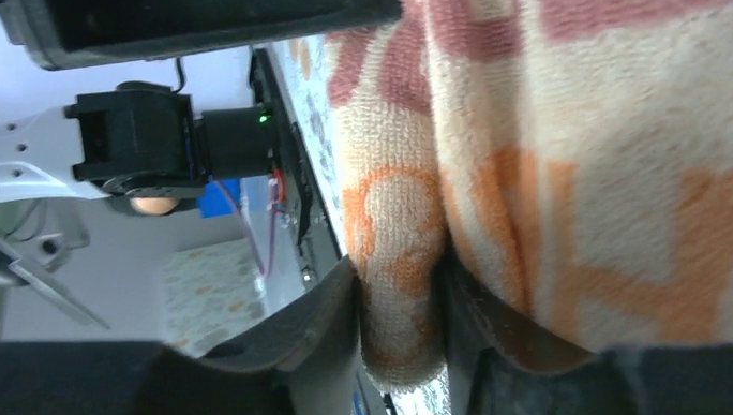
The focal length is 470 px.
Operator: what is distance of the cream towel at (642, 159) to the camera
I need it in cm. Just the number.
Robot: 8.4
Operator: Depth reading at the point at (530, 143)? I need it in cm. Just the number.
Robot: 10.8
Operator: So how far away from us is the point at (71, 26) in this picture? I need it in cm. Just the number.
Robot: 11.3
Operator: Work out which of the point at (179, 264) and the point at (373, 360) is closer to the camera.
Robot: point at (373, 360)
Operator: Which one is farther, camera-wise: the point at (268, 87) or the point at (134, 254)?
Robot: point at (134, 254)
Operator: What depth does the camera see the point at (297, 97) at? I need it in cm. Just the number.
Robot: 36.6
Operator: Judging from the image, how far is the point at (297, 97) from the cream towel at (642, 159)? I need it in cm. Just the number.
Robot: 31.0
